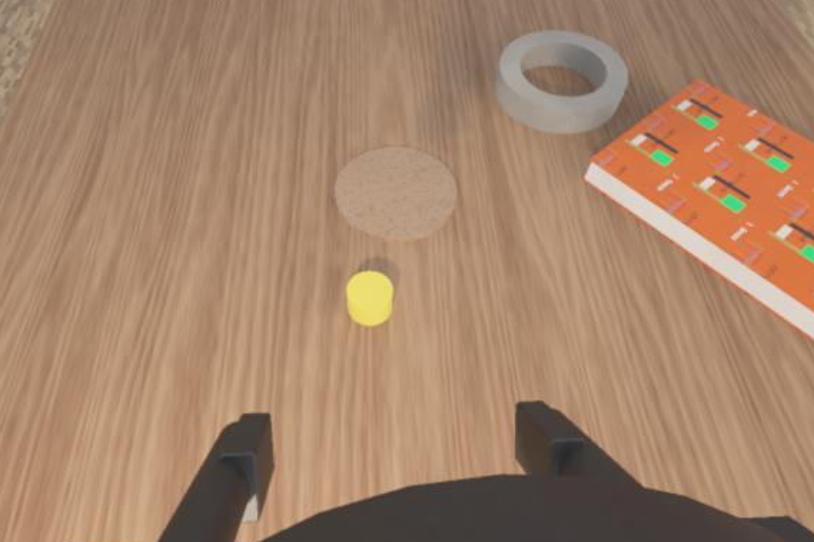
<question>If you want to line up with the coaster at 395,193, is it a left or a right move?
A) left
B) right</question>
<answer>B</answer>
<question>How far away does the coaster at 395,193 sit from the point where this was shot?
A) 247 mm
B) 839 mm
C) 1545 mm
D) 456 mm</question>
<answer>D</answer>
<question>Left or right of the gripper: the point at 145,392?
A) left
B) right</question>
<answer>A</answer>
<question>In the camera on the hand, the coaster at 395,193 is how much up or down from the gripper center line?
A) up 72 mm
B) down 72 mm</question>
<answer>A</answer>
<question>In this picture, the book at 726,195 is left of the gripper or right?
A) right
B) left</question>
<answer>A</answer>
<question>The point at 186,139 is the target. How far do I shift sideways and vertically to align?
A) right 152 mm / up 121 mm
B) left 152 mm / up 121 mm
C) right 152 mm / down 121 mm
D) left 152 mm / down 121 mm</question>
<answer>B</answer>
<question>What is the up/down distance the TCP must travel in the tool frame to align with the book at 726,195?
A) up 70 mm
B) down 70 mm</question>
<answer>A</answer>
